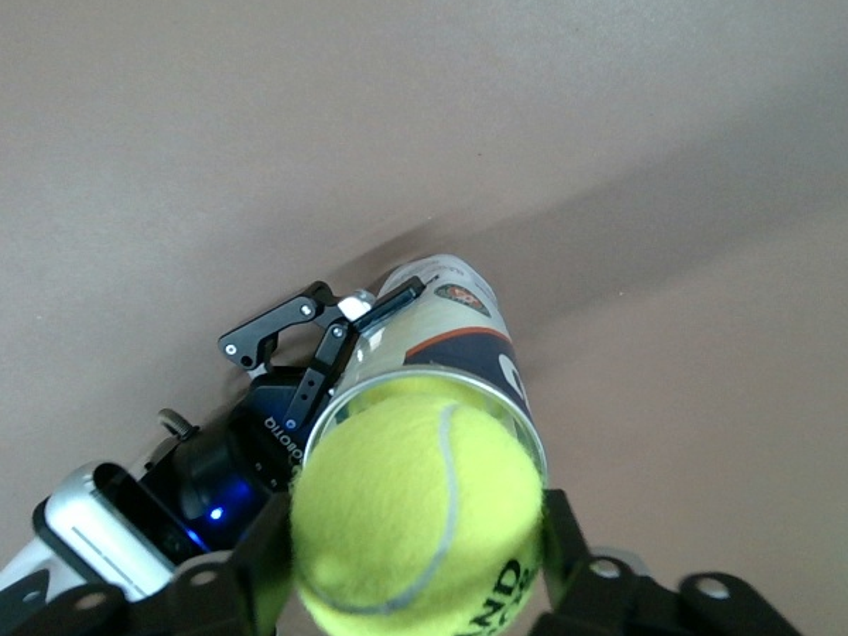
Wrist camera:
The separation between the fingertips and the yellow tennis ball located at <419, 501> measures 1.6 in.
